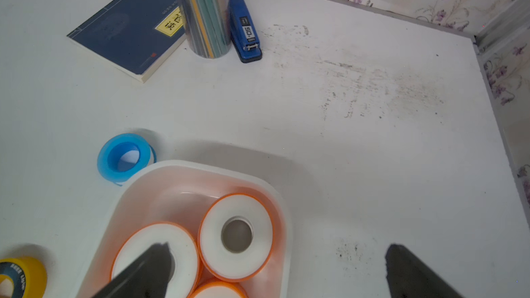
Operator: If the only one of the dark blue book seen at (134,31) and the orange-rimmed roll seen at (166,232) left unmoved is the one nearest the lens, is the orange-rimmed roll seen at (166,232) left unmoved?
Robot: yes
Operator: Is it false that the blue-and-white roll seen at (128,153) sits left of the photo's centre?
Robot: no
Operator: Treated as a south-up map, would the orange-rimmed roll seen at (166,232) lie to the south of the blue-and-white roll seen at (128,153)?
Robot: no
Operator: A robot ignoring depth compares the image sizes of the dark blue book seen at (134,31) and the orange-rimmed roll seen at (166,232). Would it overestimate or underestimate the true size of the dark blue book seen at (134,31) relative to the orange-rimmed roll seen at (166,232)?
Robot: underestimate
